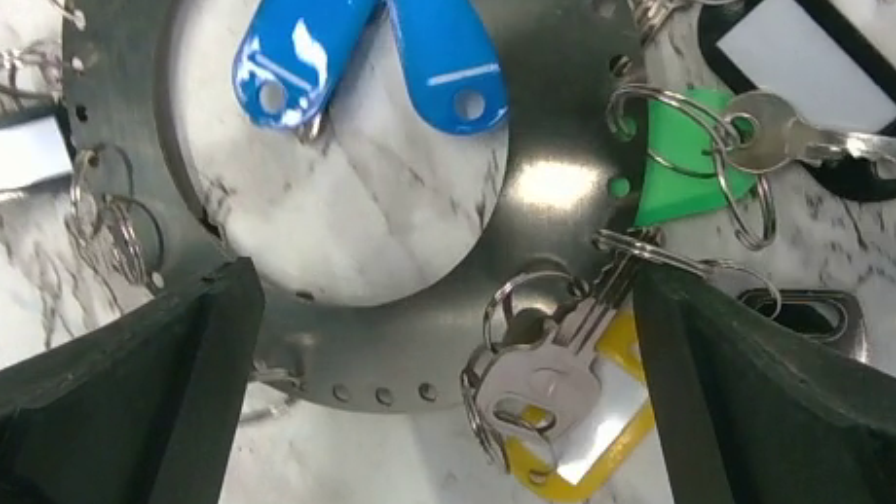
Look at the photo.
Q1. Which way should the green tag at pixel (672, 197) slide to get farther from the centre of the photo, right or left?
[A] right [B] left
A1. [A]

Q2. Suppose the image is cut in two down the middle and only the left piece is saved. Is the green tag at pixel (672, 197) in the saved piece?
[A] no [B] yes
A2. [A]

